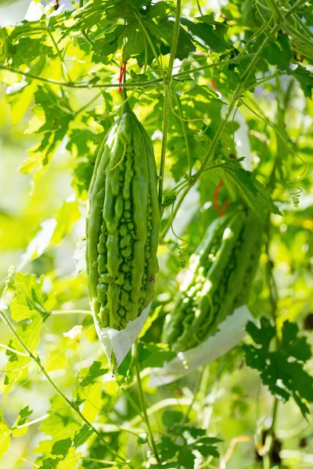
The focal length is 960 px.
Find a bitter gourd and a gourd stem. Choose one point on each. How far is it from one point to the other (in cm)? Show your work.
Bitter gourd: pixel (122, 224), depth ≈ 84.4 cm
Gourd stem: pixel (143, 401), depth ≈ 99.3 cm
Difference across the image ≈ 18.3 cm
Depth difference = 99.3 − 84.4 = 14.9 cm
Straight-line distance = √(difference across the image² + depth difference²) = √(18.3² + 14.9²) = 23.6 cm
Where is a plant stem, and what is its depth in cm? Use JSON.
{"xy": [224, 122], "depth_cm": 91.4}
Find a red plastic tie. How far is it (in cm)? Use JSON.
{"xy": [121, 76], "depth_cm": 93.3}
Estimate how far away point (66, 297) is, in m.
1.334
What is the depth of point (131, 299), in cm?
85.7
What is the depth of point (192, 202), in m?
1.321
